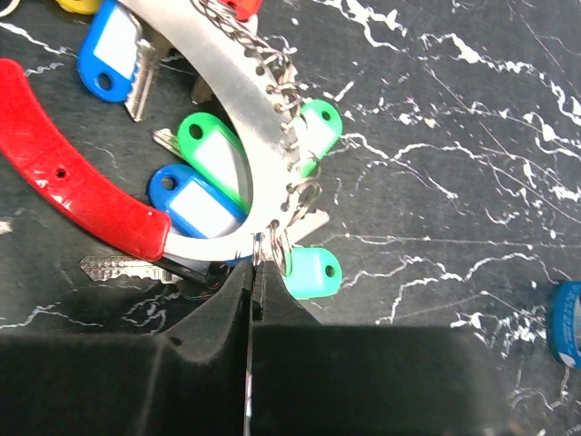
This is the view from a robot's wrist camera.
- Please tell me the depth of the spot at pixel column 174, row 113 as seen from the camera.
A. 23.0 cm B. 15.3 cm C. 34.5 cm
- B. 15.3 cm
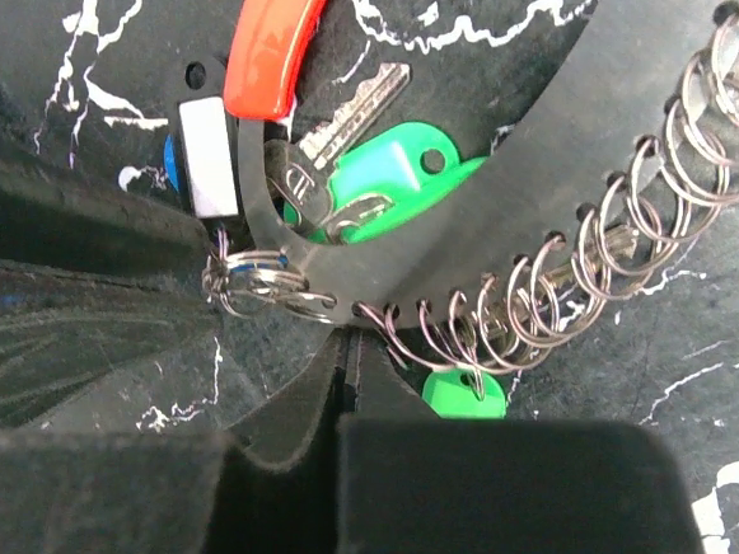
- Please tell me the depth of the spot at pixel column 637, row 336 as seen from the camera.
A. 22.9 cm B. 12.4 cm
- B. 12.4 cm
